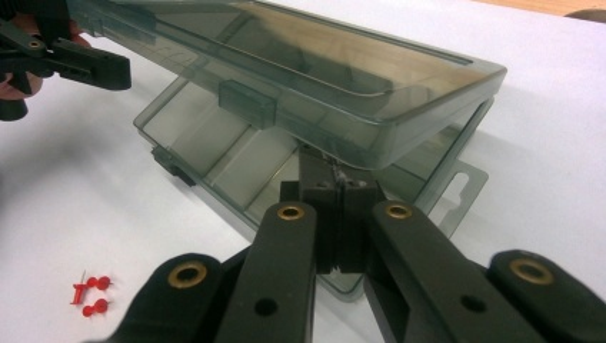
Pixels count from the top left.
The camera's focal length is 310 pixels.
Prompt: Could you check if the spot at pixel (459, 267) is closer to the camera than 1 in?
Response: No

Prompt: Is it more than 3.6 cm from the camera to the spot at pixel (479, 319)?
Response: Yes

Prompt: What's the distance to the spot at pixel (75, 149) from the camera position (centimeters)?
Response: 29.7 cm

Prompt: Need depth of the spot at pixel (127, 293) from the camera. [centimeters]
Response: 20.6 cm

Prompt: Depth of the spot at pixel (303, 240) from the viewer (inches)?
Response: 2.6 in

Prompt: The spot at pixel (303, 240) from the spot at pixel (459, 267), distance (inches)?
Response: 1.2 in

